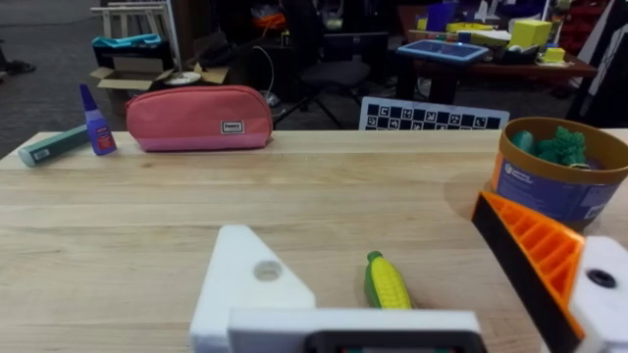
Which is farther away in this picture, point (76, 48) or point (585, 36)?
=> The more distant is point (76, 48).
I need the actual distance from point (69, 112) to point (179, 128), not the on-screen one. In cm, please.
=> 313.0 centimeters or so.
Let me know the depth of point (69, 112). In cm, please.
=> About 305.0 centimeters from the camera.
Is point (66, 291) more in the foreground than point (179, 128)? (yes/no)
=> yes
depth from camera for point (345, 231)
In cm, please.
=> 43.7 centimeters, roughly.
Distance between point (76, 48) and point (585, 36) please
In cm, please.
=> roughly 590.4 centimeters
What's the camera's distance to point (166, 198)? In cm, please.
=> Depth: 49.1 centimeters.
